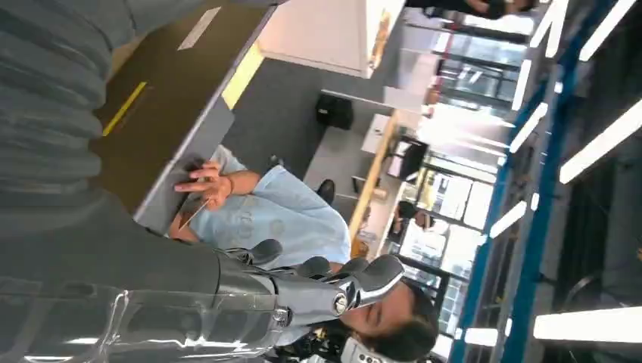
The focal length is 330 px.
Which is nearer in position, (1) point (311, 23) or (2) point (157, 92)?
(2) point (157, 92)

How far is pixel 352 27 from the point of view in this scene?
586 mm

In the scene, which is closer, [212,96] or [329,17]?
[212,96]

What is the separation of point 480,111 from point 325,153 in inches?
81.88

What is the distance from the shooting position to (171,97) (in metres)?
0.307

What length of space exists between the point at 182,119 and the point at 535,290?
3767 millimetres

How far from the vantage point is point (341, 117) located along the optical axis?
3.396 meters

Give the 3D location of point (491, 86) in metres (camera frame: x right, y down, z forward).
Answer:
(2.071, -1.190, 3.957)

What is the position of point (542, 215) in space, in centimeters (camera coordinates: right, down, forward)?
(222.7, 31.3, 327.2)

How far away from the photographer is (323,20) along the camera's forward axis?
59.7 centimetres

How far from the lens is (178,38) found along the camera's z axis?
374 millimetres

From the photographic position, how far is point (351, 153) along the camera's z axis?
3.448m

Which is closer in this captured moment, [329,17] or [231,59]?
[231,59]

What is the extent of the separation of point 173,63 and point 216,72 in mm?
91

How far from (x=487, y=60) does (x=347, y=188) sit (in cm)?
240.3

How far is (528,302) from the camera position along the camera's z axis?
3122 millimetres

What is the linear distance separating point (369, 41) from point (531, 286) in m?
3.440

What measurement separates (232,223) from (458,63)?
4008 mm

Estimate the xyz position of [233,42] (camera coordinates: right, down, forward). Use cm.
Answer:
(-8.1, -13.0, 30.0)

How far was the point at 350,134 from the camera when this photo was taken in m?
3.532

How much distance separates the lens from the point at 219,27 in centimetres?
33.3
